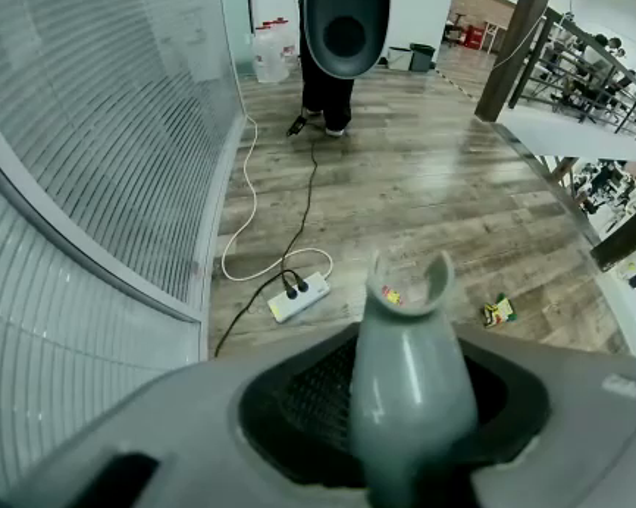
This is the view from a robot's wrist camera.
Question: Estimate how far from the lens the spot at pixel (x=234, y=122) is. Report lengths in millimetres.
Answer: about 1334mm

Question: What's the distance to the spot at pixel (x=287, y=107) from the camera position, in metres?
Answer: about 1.517m

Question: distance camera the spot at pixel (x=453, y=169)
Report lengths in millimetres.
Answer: about 1070mm

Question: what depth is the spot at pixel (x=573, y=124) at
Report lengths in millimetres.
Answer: about 1200mm

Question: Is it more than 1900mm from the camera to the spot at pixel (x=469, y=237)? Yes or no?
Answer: no

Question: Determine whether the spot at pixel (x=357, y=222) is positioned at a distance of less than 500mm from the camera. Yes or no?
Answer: no

